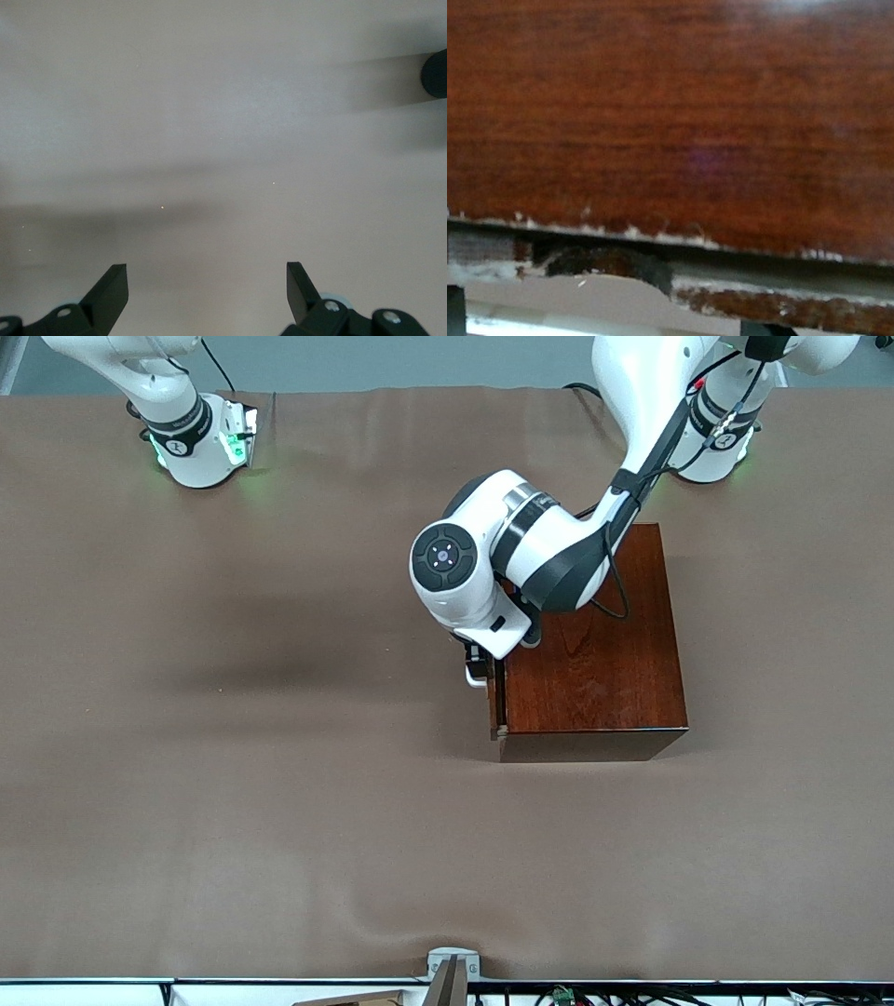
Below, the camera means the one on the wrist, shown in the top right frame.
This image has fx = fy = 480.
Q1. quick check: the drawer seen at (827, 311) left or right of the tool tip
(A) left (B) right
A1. (B)

